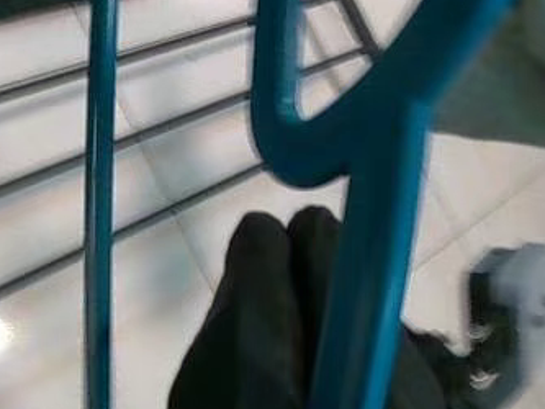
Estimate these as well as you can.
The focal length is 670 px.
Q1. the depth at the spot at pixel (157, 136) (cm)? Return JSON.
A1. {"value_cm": 95.5}

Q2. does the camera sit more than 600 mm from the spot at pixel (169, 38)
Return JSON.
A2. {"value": true}

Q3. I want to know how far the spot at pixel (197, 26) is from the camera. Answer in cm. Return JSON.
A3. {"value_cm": 103.0}

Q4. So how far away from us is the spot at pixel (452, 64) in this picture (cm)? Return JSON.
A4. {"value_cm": 7.1}

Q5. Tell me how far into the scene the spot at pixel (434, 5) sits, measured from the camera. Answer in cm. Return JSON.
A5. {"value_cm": 7.2}

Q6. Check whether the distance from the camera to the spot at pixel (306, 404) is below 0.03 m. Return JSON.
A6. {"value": false}

